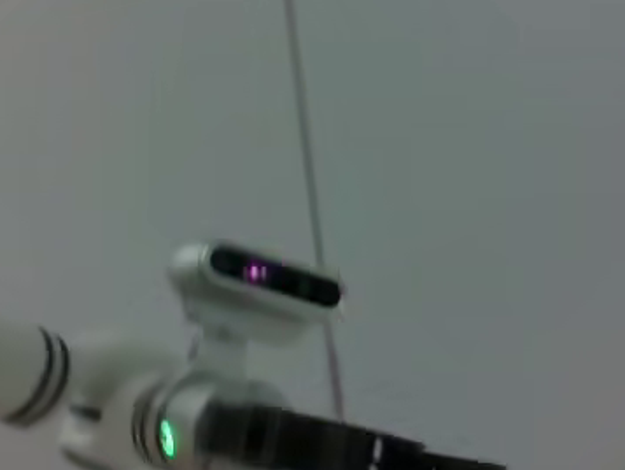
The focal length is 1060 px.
Tell me the distance between the camera and point <308, 148>. Use cm. Tell me briefly. I'd estimate 83.3cm.
What's the straight distance from point <244, 199> over to point <308, 148>? Use cm. Tell me briefly. Estimated: 6.5cm.
Compute the depth of point <389, 393> in camera coordinates. Use cm. Tell me briefly. That's 85.2cm.
I need the actual distance from point <160, 332> to point <417, 9>, not the on-screen one. Use cm. Tell me briefly. 32.4cm
Estimate depth: point <417, 9>. Use cm. Tell me briefly. Roughly 84.1cm from the viewpoint.
Measure the straight-line distance from point <389, 393> to point <240, 179>. Use cm. Tell me briefly. They're about 20.9cm apart.
How much distance separates the camera from point <375, 149>? Use cm. Tell me briefly. Roughly 84.2cm.
How far off is point <160, 332> from whoever took this picture? Use cm. Tell me briefly. About 81.9cm from the camera.
